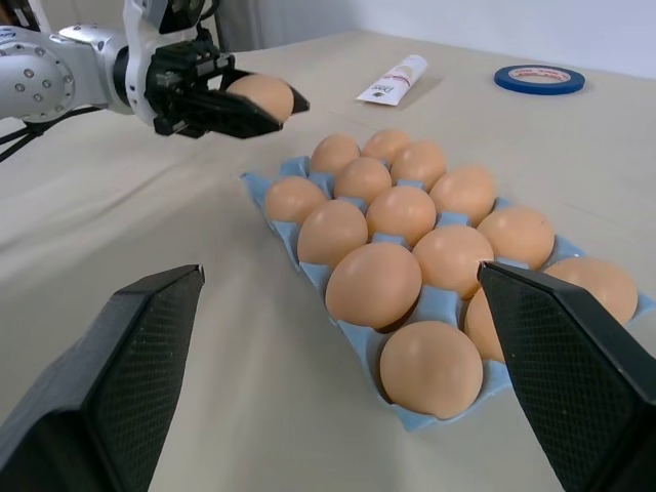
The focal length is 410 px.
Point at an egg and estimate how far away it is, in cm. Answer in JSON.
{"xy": [432, 366], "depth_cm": 16.4}
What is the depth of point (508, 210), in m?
0.235
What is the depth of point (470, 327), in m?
0.183
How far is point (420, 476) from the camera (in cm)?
16.3
